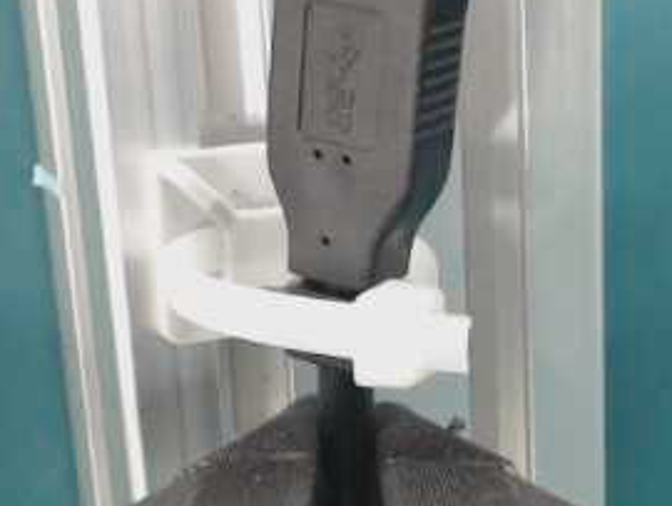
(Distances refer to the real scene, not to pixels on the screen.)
<question>Calculate the distance from the spot at pixel x=491, y=397 to the spot at pixel x=56, y=26. Answer in a sentence.</question>
<answer>The spot at pixel x=491, y=397 and the spot at pixel x=56, y=26 sit about 6.7 centimetres from each other.</answer>
<question>Please report the distance between the lens and the spot at pixel x=88, y=253. Answer in a sentence.</question>
<answer>The spot at pixel x=88, y=253 lies at roughly 18.4 centimetres from the camera.</answer>
<question>Is there a grooved aluminium rail in this image? Answer yes or no.</question>
<answer>Yes</answer>
